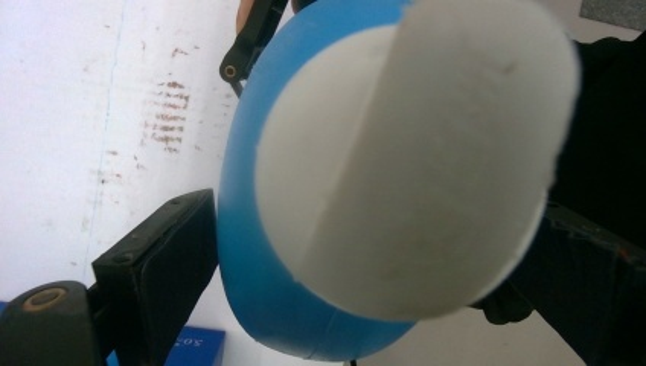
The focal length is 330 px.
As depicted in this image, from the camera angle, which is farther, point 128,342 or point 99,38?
point 99,38

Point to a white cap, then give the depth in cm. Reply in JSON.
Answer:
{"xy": [415, 163], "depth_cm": 6.0}

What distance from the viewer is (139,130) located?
1.114 feet

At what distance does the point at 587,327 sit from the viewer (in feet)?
0.22

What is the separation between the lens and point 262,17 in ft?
0.45

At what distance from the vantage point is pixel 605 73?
1.248 feet

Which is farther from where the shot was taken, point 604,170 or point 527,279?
point 604,170

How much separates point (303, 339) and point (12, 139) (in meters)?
0.41

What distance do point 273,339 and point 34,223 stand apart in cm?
38.7

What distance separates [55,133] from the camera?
334 mm

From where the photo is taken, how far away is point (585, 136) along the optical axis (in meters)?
0.37

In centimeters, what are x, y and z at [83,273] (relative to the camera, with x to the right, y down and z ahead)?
(-25.6, 9.6, 35.0)

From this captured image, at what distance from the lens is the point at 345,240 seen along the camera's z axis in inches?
2.47

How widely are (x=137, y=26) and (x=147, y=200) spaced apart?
17.6cm

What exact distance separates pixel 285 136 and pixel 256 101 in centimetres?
1.9

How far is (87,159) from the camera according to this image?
0.34 m

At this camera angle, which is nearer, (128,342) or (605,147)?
(128,342)

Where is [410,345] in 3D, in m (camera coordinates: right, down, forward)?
(0.286, 0.531, 1.079)
